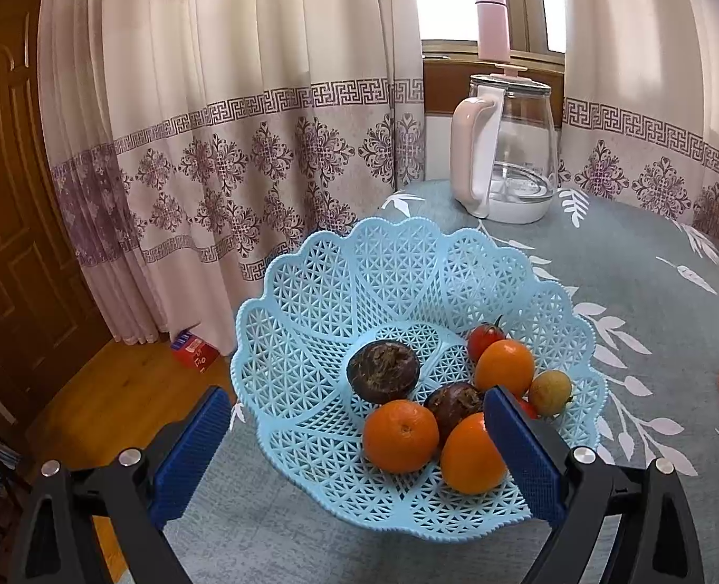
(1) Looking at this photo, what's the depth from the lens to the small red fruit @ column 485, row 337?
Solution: Around 20.3 centimeters.
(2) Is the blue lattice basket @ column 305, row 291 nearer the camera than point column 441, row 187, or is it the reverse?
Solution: The blue lattice basket @ column 305, row 291.
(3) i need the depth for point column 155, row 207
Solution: Around 90.6 centimeters.
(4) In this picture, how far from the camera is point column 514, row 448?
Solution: Around 8.4 centimeters.
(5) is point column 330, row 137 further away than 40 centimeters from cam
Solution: Yes.
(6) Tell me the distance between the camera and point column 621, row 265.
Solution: Around 29.3 centimeters.
